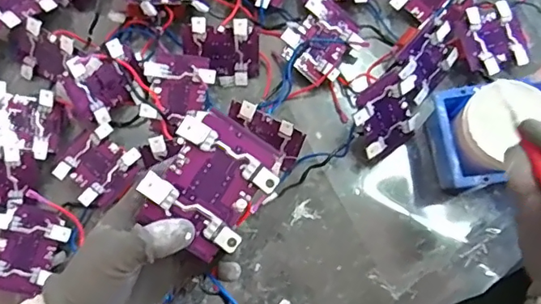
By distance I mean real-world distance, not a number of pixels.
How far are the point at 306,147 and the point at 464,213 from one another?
0.686 ft

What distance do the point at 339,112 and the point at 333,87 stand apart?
0.034m

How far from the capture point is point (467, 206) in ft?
2.021

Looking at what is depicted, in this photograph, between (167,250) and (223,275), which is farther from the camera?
(223,275)

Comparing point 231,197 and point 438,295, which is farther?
point 438,295

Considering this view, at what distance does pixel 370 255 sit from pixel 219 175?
0.297 metres

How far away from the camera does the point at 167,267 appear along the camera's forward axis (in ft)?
1.299

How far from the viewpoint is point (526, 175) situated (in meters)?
0.386

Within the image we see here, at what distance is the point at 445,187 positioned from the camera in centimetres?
61.8

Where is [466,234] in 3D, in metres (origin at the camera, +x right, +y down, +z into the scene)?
(0.235, 0.098, 0.602)

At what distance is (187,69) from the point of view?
2.052 ft

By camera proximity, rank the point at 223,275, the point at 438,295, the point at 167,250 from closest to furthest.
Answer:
the point at 167,250 → the point at 223,275 → the point at 438,295

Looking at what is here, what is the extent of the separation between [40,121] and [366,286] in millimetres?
445

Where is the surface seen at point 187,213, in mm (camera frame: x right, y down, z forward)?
(-61, 45, 370)

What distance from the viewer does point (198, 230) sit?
0.370m

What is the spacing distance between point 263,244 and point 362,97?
213 mm

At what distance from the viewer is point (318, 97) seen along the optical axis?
660 mm

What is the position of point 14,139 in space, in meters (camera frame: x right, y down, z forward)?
(-0.303, -0.015, 0.596)

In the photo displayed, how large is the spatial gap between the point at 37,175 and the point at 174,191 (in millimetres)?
334

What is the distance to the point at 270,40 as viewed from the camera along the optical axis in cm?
67.7

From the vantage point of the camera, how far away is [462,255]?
0.597 m

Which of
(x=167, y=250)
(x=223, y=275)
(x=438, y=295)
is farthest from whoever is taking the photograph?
(x=438, y=295)
